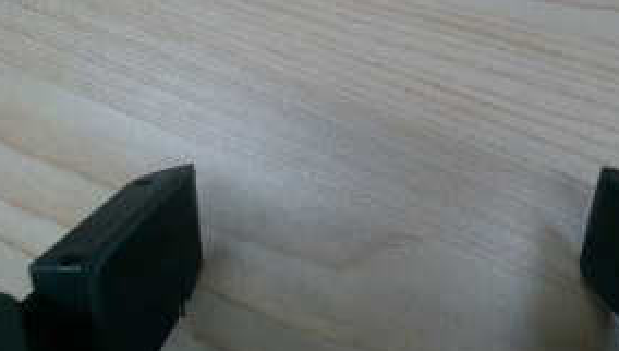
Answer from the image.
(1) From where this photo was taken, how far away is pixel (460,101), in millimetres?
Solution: approximately 117 mm
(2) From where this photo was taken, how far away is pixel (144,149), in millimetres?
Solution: approximately 116 mm
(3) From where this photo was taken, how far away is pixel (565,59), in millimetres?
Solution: approximately 121 mm
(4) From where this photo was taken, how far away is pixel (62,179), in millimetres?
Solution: approximately 114 mm
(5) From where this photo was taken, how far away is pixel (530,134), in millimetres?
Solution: approximately 111 mm
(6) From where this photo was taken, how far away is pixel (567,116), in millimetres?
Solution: approximately 113 mm
